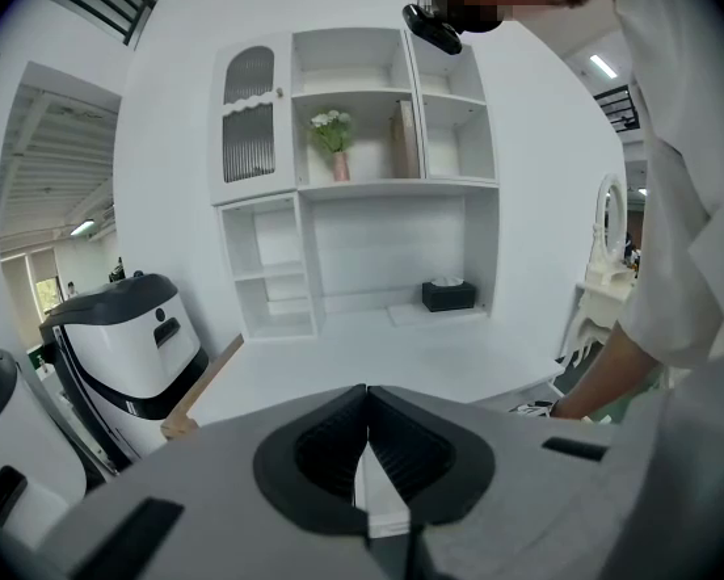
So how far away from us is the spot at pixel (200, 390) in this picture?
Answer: about 500 mm
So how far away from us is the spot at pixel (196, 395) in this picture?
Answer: about 479 mm
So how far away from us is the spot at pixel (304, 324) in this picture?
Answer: about 776 mm
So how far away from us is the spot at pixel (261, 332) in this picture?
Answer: about 728 mm
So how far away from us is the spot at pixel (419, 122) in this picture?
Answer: about 507 mm
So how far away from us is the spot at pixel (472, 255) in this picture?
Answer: about 809 mm
